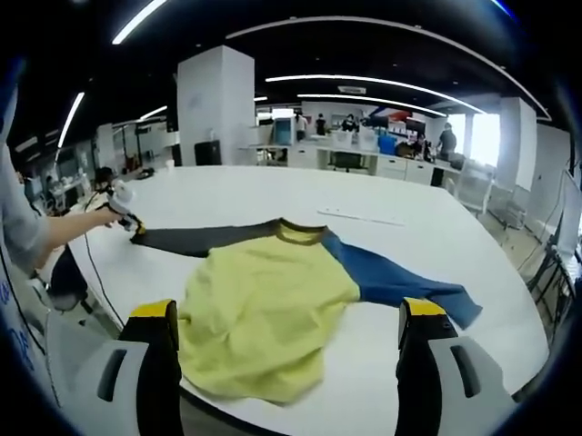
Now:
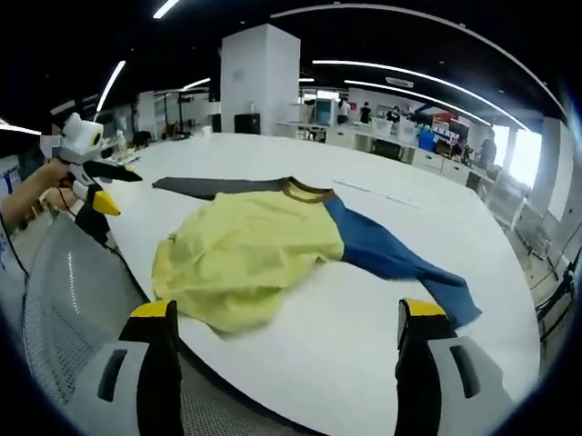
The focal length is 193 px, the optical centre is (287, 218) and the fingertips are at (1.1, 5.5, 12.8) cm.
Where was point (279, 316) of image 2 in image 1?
[326, 370]
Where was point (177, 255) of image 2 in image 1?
[197, 336]
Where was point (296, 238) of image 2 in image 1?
[313, 291]
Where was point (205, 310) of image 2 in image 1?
[257, 388]
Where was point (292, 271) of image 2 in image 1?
[324, 326]
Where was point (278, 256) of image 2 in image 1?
[311, 318]
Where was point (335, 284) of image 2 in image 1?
[362, 326]
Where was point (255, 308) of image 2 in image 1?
[303, 372]
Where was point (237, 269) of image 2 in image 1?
[270, 338]
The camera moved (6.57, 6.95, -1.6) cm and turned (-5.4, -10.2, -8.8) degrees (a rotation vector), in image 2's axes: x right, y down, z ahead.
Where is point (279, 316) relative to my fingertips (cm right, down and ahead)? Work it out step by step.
Same point in image 1: (326, 370)
Lens distortion: too large to triangulate
Depth: about 21.5 cm
Right of the camera: about -1.0 cm
Down from the camera: about 12.0 cm
From the fingertips = (right, down, depth) - fingertips = (-1.0, 12.0, 21.5) - (1.1, 5.5, 12.8) = (-2.1, 6.5, 8.7) cm
Would the fingertips close on that exact spot? no
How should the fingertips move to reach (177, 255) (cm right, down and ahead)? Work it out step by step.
Same point in image 1: (197, 336)
Lens distortion: too large to triangulate
Depth: about 27.0 cm
Right of the camera: about -17.6 cm
Down from the camera: about 6.0 cm
From the fingertips = (right, down, depth) - fingertips = (-17.6, 6.0, 27.0) - (1.1, 5.5, 12.8) = (-18.7, 0.5, 14.2) cm
Would the fingertips close on that exact spot? no
